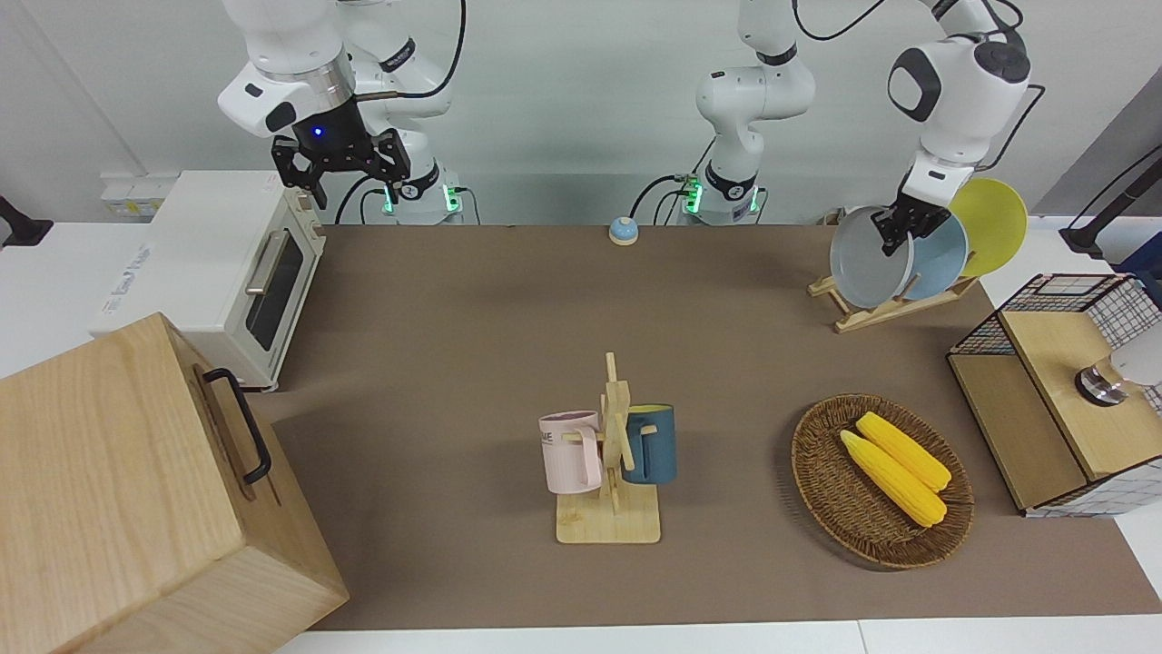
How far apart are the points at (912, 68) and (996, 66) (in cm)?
10.7
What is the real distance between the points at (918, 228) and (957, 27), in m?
0.299
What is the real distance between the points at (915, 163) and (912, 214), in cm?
11.7
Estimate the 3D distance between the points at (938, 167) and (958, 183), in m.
0.036
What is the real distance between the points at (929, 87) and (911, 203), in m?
0.176
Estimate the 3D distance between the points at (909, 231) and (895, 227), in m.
0.025
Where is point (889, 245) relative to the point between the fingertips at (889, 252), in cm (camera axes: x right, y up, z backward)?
-1.6, 0.9, 2.8
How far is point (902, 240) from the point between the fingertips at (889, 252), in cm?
3.8
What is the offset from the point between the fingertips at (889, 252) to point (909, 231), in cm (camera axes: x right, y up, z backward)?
0.4, 3.0, 5.4
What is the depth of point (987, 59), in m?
0.699
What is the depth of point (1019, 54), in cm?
70.1
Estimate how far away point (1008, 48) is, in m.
0.706
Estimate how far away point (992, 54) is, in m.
0.702
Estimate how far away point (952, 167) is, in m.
0.789
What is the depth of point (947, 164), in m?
0.789
